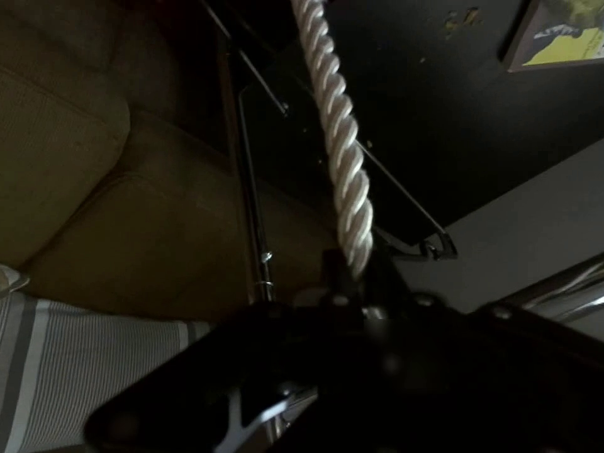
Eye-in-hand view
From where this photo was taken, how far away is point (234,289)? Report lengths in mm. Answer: 1008 mm
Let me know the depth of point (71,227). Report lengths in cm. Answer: 73 cm
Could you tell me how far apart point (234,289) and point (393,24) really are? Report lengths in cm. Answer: 64 cm
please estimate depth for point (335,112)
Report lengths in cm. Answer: 18 cm
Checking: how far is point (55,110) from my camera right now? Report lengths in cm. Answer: 57 cm
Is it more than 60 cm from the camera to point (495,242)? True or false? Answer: True
